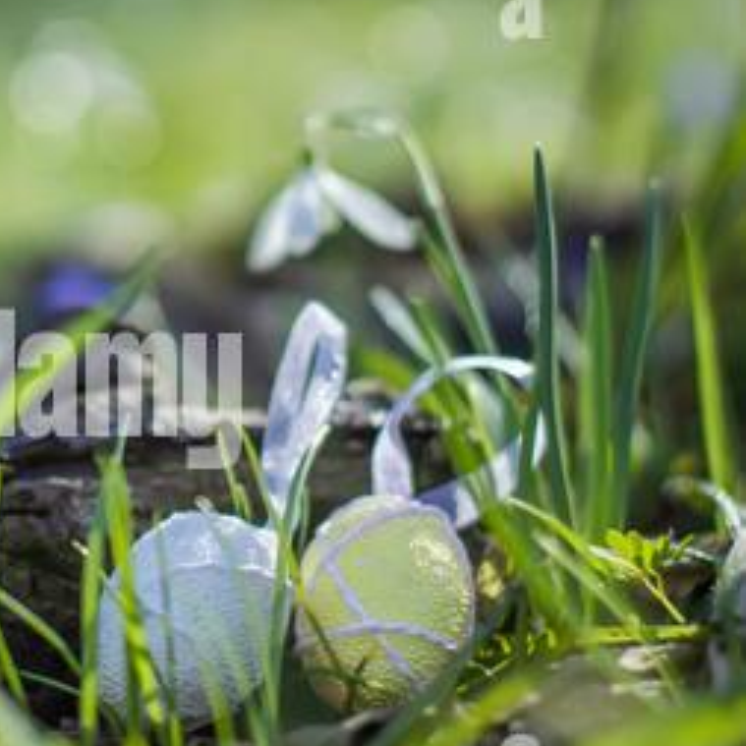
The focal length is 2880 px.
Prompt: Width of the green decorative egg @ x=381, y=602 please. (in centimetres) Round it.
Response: About 3 cm

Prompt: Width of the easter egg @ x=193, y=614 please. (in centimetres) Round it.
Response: About 3 cm

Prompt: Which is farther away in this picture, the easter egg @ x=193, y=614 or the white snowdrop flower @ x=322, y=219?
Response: The white snowdrop flower

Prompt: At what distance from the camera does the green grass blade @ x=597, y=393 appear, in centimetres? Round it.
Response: About 53 cm

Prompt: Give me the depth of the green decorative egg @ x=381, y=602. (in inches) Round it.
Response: About 19 in

